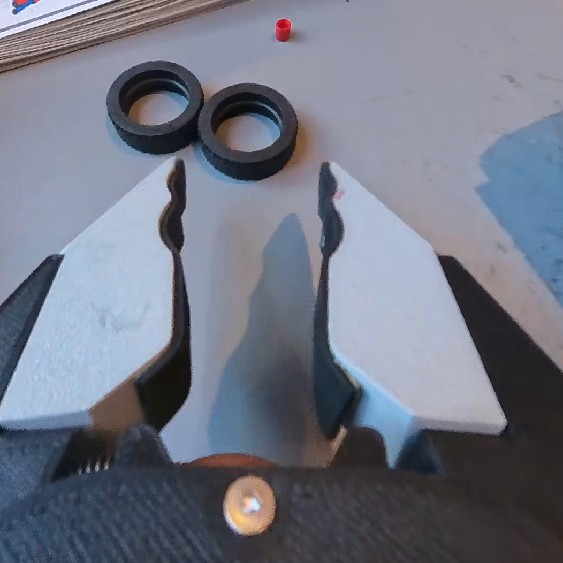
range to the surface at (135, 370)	3 inches
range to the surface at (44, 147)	7 inches
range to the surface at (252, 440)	6 inches
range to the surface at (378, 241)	4 inches
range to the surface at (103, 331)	3 inches
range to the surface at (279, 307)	7 inches
